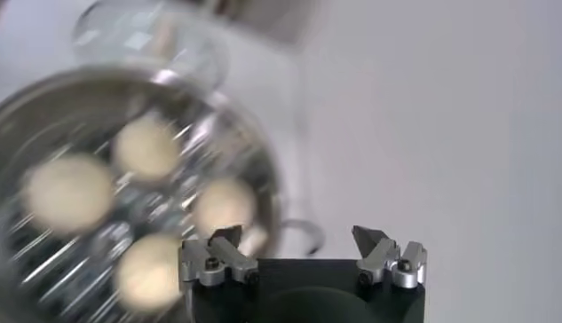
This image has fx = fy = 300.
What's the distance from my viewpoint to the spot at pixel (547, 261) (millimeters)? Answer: Maybe 337 mm.
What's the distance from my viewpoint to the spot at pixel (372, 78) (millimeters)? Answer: Maybe 562 mm.
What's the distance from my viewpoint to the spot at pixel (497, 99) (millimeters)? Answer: Maybe 397 mm.
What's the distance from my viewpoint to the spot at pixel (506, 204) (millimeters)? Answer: Maybe 371 mm.
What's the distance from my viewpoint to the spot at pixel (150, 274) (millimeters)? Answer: Maybe 313 mm.
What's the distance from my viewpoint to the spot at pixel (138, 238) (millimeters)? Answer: Maybe 332 mm.
